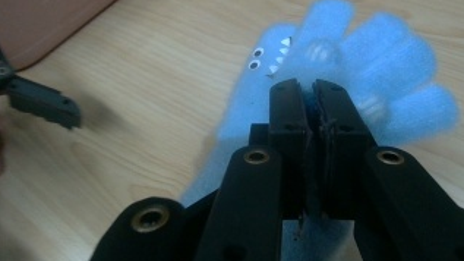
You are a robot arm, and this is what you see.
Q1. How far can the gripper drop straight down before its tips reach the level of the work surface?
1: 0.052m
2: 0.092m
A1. 2

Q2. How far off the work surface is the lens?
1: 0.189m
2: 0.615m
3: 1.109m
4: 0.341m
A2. 1

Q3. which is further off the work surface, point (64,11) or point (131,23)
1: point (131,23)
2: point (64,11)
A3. 2

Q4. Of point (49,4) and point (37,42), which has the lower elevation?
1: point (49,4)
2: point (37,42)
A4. 2

